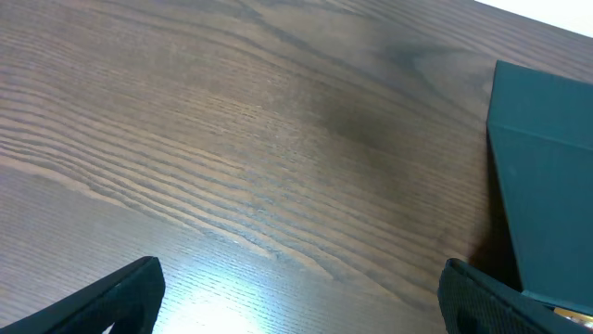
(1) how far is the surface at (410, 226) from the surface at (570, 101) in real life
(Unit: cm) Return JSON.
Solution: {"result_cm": 23.7}
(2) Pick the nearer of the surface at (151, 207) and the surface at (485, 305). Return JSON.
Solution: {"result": "surface at (485, 305)"}
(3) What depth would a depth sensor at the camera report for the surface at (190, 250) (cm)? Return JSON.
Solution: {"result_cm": 29.9}
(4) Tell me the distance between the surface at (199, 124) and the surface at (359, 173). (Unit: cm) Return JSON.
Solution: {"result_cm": 17.7}
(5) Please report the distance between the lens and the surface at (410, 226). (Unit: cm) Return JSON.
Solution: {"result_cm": 31.0}
